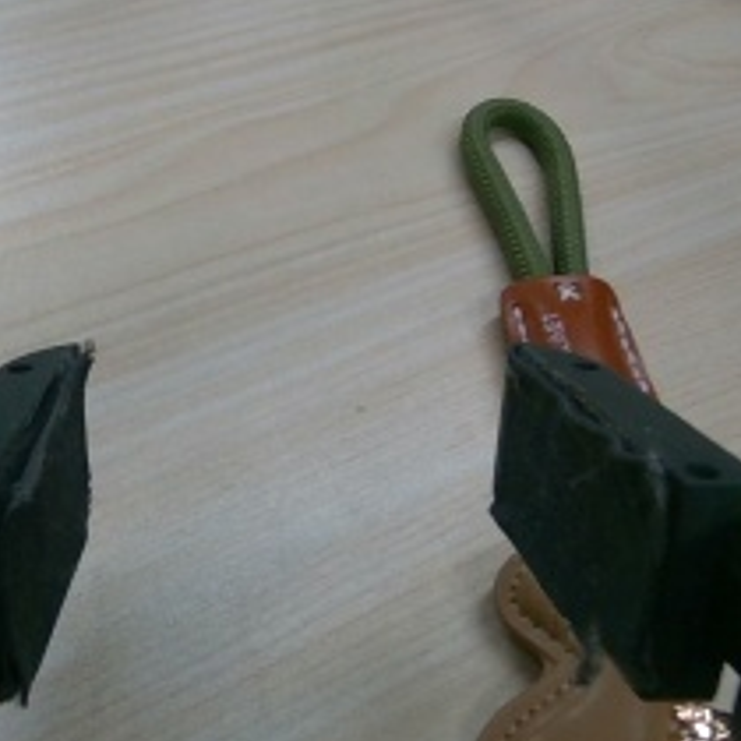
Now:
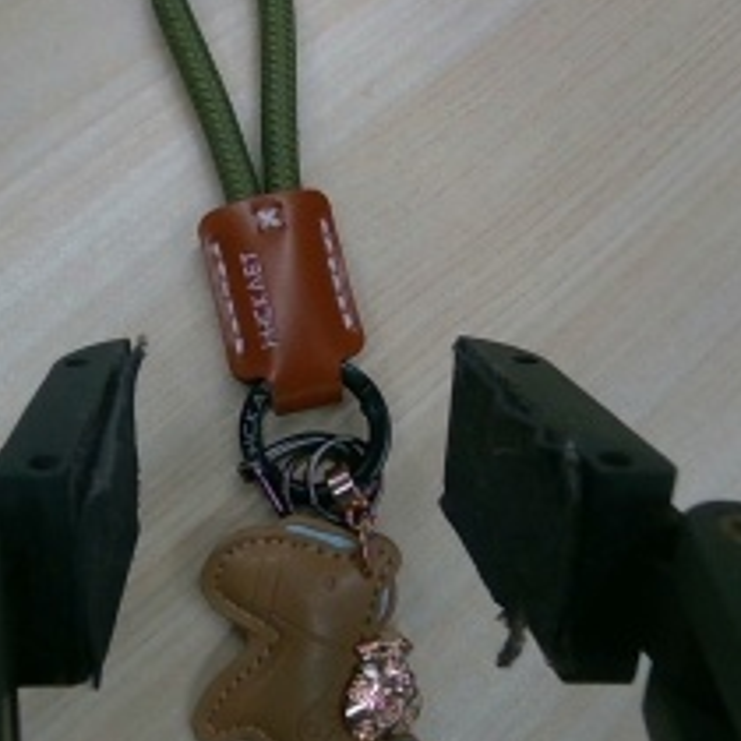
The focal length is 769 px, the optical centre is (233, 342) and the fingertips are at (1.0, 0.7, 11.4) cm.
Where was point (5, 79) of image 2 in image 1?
[339, 182]
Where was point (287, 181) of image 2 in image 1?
[576, 270]
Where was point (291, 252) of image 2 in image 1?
[591, 321]
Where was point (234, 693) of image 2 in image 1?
[526, 726]
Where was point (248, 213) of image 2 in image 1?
[550, 286]
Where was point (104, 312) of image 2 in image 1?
[398, 353]
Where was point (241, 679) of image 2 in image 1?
[536, 711]
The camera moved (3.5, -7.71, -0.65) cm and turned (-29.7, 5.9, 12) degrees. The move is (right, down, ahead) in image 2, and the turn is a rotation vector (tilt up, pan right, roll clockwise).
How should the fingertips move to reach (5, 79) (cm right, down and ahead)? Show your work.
Same point in image 1: (339, 182)
Lens distortion: small
Corrected for the turn = (339, 182) rotated by (29.7, -5.9, -12) degrees = (181, -349)
Parallax in y = -349 − 79 = -428 px
Pixels from centre = -349 − 342 = -691 px
Depth = (focal length × move down − pixels from centre × move ahead) ÷ parallax = (769 × (-7.71) − (-691) × (-0.65)) ÷ (-428) = (-5928.99 − 449.15) ÷ (-428) = -6378.14 ÷ (-428) = 14.9 cm
Right of the camera = (x − centre x) × depth ÷ focal length = (5 − 233) × 14.9 ÷ 769 = -4.4 cm
Down from the camera = (y − centre y) × depth ÷ focal length = (79 − 342) × 14.9 ÷ 769 = -5.1 cm
From the fingertips = (right, down, depth) − fingertips = (-4.4, -5.1, 14.9) − (1.0, 0.7, 11.4) = (-5.4, -5.8, 3.5) cm
Is that point where the fingertips would close? no
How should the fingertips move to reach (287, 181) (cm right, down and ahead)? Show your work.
Same point in image 1: (576, 270)
Lens distortion: small
Corrected for the turn = (576, 270) rotated by (29.7, -5.9, -12) degrees = (479, -264)
Parallax in y = -264 − 181 = -445 px
Pixels from centre = -264 − 342 = -606 px
Depth = (focal length × move down − pixels from centre × move ahead) ÷ parallax = (769 × (-7.71) − (-606) × (-0.65)) ÷ (-445) = (-5928.99 − 393.9) ÷ (-445) = -6322.89 ÷ (-445) = 14.2 cm
Right of the camera = (x − centre x) × depth ÷ focal length = (287 − 233) × 14.2 ÷ 769 = 1.0 cm
Down from the camera = (y − centre y) × depth ÷ focal length = (181 − 342) × 14.2 ÷ 769 = -3.0 cm
From the fingertips = (right, down, depth) − fingertips = (1.0, -3.0, 14.2) − (1.0, 0.7, 11.4) = (0.0, -3.7, 2.8) cm
Is that point where the fingertips would close? no
